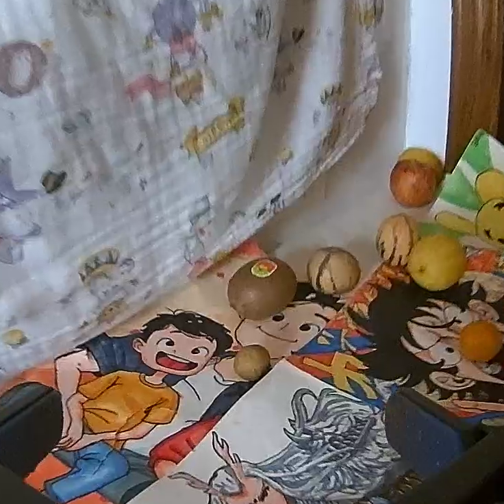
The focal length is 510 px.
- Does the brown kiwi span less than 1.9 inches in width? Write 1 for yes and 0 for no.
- 0
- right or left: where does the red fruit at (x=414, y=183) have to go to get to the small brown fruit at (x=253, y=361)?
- left
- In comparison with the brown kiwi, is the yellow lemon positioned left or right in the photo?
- right
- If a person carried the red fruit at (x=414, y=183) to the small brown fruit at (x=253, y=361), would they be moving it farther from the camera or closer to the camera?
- closer
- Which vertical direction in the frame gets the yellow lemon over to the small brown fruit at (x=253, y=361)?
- down
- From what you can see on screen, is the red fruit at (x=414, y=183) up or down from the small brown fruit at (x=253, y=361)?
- up
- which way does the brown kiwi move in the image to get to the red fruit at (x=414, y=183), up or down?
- up
